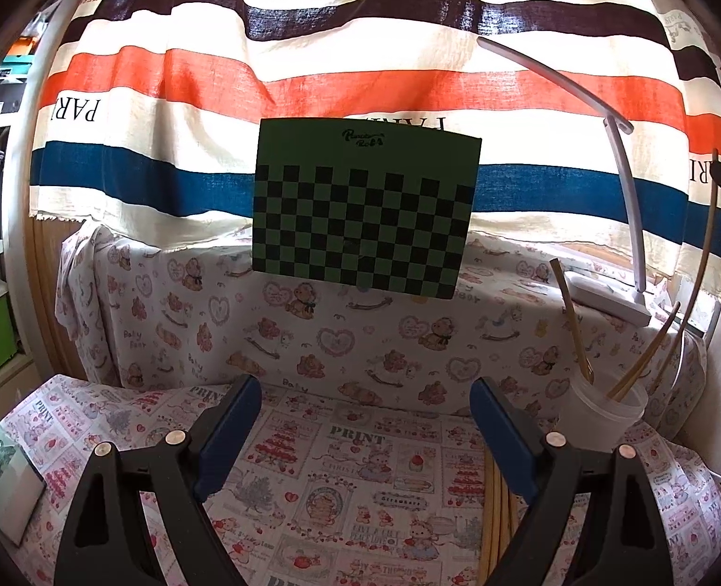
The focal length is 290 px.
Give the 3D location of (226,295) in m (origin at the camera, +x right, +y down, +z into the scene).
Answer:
(-0.138, 0.002, 0.277)

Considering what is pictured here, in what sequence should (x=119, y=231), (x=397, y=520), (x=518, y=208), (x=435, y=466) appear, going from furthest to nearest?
1. (x=518, y=208)
2. (x=119, y=231)
3. (x=435, y=466)
4. (x=397, y=520)

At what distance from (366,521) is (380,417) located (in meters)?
0.127

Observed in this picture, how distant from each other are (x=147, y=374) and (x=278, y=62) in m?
0.439

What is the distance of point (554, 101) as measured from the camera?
9.76 inches

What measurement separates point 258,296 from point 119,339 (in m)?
0.248

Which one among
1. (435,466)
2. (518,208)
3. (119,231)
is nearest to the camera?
(435,466)

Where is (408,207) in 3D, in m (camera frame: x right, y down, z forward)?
(0.036, -0.064, 0.207)

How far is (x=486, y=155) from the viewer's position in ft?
1.028

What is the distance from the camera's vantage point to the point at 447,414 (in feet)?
0.978

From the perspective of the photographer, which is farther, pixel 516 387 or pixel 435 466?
pixel 516 387

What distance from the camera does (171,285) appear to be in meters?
0.285

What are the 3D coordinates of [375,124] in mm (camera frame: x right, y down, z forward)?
(11, -123, 186)

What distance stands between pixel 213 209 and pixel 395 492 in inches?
13.49

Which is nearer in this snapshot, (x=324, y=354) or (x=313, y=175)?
(x=313, y=175)

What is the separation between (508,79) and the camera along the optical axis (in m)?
0.267

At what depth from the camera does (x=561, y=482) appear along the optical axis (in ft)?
0.155

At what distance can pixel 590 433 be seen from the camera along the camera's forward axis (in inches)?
7.02

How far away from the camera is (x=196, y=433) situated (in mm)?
70

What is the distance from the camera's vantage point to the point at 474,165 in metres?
0.188

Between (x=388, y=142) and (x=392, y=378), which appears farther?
(x=392, y=378)

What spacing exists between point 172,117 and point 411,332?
34.0 cm

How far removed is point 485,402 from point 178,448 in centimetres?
10.2
